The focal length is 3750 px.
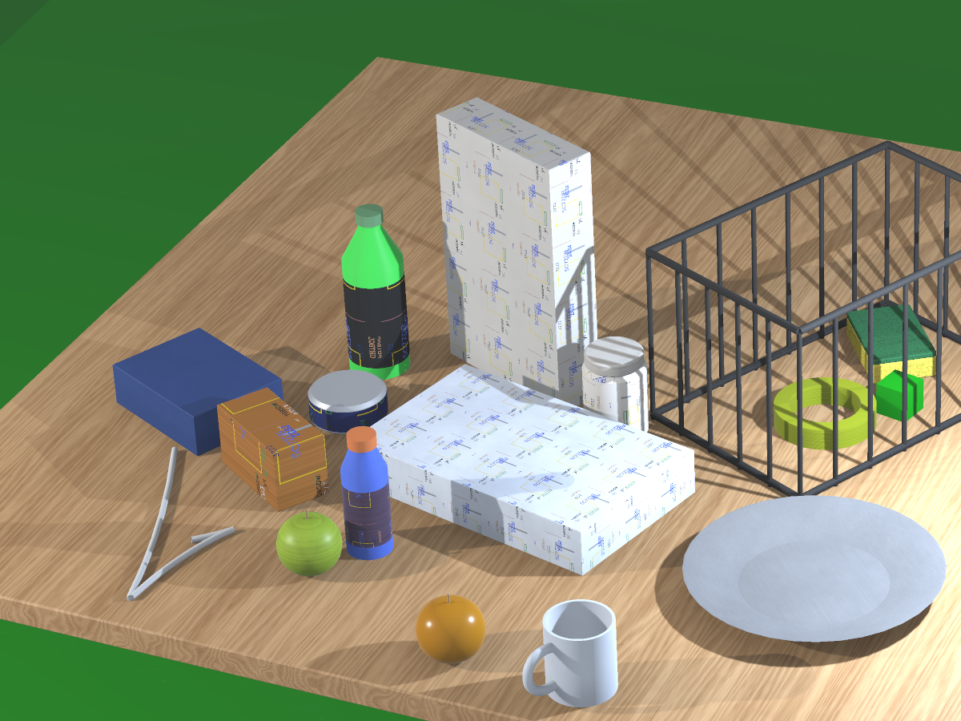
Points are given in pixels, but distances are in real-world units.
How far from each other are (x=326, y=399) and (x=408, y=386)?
120 millimetres

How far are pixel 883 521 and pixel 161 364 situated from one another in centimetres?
81.9

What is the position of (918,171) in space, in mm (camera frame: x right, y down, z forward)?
(474, -205, 4066)

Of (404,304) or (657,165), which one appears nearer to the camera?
(404,304)

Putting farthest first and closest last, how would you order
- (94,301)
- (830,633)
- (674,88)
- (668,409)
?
(674,88) > (94,301) > (668,409) > (830,633)

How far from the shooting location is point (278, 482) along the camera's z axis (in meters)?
3.88

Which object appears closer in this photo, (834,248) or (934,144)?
(834,248)

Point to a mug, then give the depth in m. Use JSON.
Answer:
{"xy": [577, 654], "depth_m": 3.539}

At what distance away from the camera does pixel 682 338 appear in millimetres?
4158

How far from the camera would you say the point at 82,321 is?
230.79 inches

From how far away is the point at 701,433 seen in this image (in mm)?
3984

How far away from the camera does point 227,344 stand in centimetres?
419.5

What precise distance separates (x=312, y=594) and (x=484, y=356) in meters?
0.45

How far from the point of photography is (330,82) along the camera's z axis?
6.54m

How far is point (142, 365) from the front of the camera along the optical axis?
4067mm

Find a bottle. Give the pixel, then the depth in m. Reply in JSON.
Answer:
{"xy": [366, 497], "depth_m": 3.767}

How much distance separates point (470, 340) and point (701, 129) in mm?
613

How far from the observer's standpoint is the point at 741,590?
3720 millimetres

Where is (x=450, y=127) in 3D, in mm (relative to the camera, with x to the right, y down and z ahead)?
(-32, -248, 3991)
